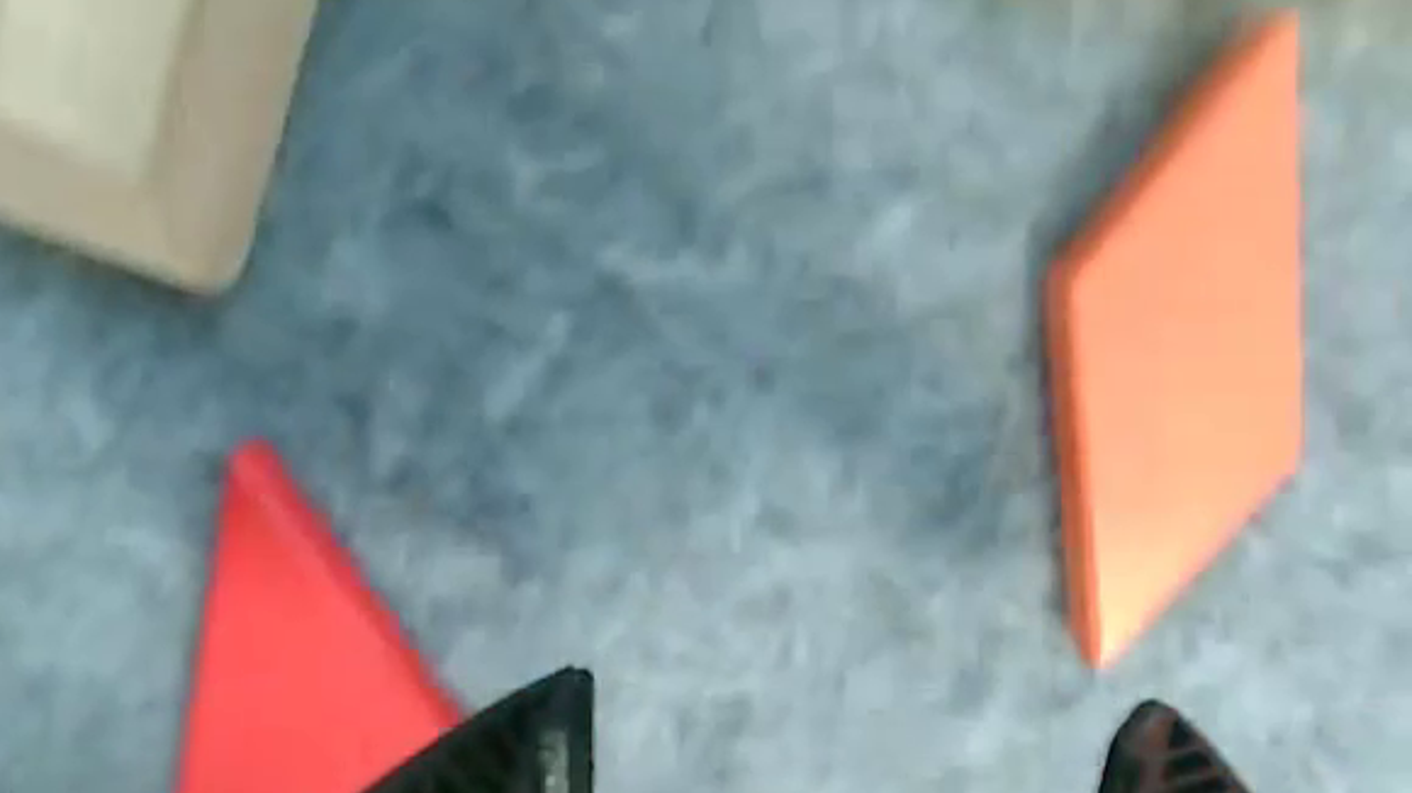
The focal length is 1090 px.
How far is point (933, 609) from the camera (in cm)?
14.1
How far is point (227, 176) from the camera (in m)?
0.116
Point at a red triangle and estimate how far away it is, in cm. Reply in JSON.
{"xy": [293, 689], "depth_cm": 13.6}
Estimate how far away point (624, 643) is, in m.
0.141
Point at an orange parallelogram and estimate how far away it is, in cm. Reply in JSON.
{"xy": [1181, 339], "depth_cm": 12.4}
